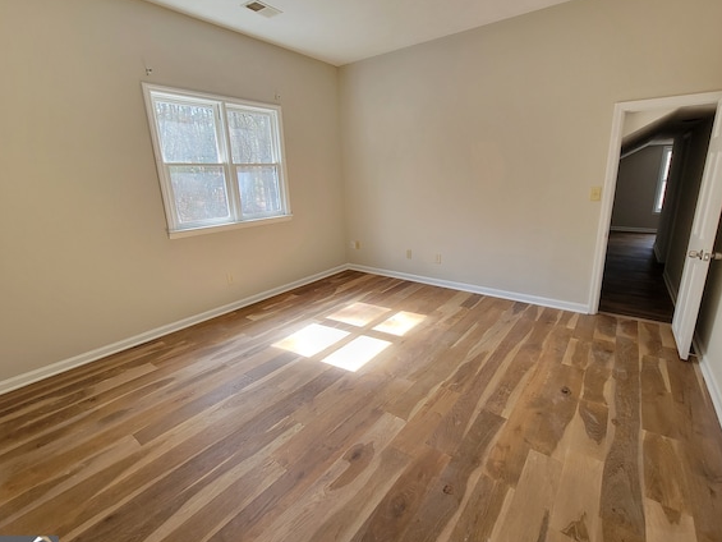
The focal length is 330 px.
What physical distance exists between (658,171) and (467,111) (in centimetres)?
706

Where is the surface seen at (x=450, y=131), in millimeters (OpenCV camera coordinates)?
(1018, -1580, 3678)

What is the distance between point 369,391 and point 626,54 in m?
3.40

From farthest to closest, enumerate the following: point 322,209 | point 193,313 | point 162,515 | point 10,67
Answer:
point 322,209, point 193,313, point 10,67, point 162,515

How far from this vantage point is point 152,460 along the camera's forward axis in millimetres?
1824

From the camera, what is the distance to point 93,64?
254 cm

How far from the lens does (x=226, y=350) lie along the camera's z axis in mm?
2900

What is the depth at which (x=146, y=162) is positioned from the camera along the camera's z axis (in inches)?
114

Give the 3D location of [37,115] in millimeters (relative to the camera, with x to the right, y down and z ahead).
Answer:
(-2213, -1071, 2373)

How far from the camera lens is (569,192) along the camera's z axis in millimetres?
3125

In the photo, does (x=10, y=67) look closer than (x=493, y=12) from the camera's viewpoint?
Yes

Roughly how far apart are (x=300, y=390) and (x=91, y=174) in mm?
2295

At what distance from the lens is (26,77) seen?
2301 millimetres

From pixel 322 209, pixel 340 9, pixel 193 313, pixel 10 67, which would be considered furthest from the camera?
pixel 322 209

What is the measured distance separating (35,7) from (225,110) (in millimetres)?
1364

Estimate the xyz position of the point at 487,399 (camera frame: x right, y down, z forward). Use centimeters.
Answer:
(81, 82, 213)

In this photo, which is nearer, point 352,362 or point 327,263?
point 352,362

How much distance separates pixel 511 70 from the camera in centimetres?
316

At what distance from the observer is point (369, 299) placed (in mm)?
3896

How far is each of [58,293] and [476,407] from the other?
10.2 ft

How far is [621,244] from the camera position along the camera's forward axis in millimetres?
6453

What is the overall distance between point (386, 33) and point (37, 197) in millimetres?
3301

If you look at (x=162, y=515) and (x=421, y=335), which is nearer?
(x=162, y=515)
